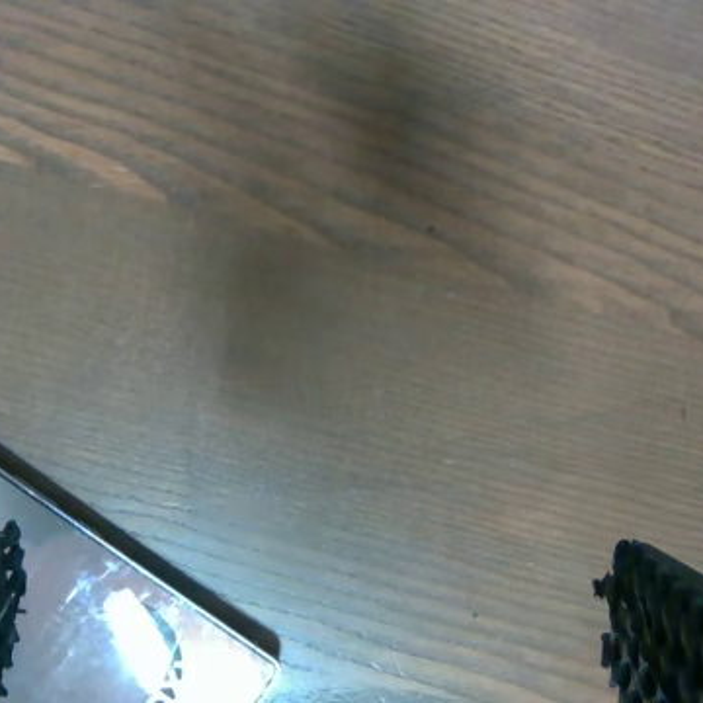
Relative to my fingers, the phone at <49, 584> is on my left.
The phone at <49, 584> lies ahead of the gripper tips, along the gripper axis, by 110 mm.
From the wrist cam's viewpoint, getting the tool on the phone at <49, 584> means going down.
